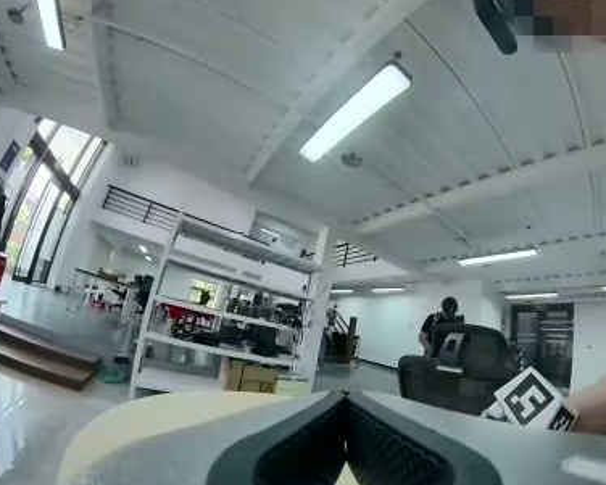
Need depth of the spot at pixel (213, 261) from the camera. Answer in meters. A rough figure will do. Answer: ~7.68 meters
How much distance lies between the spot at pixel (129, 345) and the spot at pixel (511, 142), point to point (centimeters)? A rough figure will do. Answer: ~435 centimeters
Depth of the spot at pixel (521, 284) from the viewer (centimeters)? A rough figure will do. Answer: ~412 centimeters
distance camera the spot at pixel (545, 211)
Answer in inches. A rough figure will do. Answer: ~85 inches
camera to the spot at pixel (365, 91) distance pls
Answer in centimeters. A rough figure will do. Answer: ~140 centimeters
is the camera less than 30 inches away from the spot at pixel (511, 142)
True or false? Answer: false
